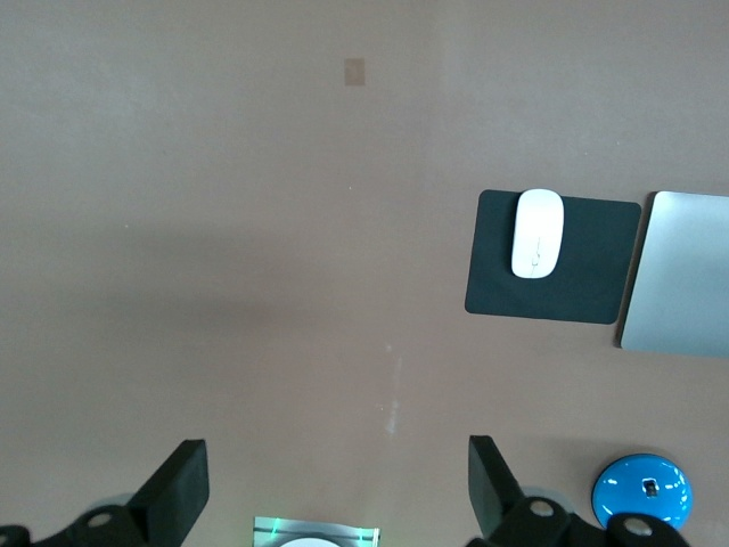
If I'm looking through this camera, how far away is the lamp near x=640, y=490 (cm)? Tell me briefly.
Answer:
The z-distance from the camera to the lamp near x=640, y=490 is 63.4 cm.
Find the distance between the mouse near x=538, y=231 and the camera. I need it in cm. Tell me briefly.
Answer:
The camera sees the mouse near x=538, y=231 at a depth of 54.1 cm.
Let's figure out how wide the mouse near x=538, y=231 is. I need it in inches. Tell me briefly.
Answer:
Edge to edge, the mouse near x=538, y=231 spans 2.4 in.
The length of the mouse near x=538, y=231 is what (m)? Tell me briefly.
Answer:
Tip to tip, the mouse near x=538, y=231 measures about 0.110 m.
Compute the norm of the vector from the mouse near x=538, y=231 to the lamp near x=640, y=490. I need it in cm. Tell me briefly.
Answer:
Between the mouse near x=538, y=231 and the lamp near x=640, y=490, the distance is 42.0 cm.
